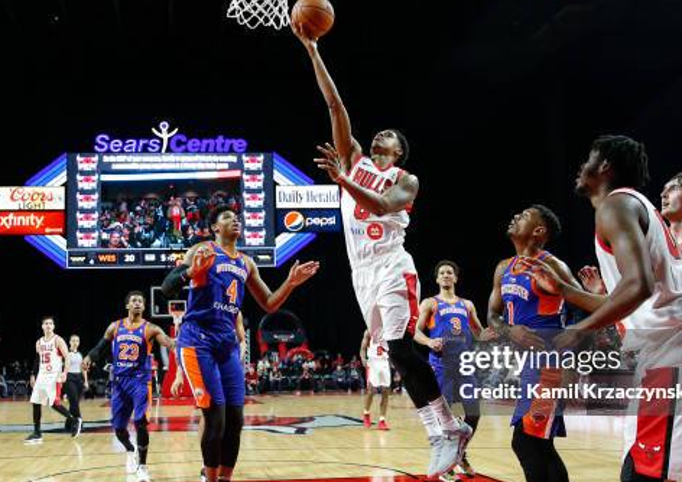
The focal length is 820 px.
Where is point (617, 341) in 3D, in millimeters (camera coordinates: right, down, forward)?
(4790, 1737, 13969)

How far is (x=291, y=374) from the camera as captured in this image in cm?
2273

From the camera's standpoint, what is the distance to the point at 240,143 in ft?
70.3

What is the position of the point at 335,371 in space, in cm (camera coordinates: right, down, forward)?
(-14, 376, 2335)

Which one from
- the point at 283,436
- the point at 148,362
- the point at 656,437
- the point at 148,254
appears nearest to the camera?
the point at 656,437

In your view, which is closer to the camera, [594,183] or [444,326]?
[594,183]

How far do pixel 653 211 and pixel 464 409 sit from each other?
1158 centimetres

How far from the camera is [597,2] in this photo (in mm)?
17381

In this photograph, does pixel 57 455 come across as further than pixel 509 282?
Yes

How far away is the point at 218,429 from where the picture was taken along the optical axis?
500 cm

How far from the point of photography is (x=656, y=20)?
17.3m

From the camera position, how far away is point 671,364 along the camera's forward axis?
113 inches

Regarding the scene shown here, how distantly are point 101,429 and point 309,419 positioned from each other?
10.8ft

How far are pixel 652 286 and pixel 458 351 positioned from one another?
5.32m

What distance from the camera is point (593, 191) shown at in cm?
317

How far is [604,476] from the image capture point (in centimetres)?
658

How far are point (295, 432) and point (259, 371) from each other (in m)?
11.5

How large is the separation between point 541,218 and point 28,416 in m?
13.5

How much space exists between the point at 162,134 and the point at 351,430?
1243 centimetres

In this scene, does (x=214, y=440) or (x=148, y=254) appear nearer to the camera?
(x=214, y=440)

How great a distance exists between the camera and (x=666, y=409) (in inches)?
111

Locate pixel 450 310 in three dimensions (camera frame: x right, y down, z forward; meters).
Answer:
(1.04, 0.67, 7.77)

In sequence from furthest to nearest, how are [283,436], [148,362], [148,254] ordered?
[148,254] → [283,436] → [148,362]
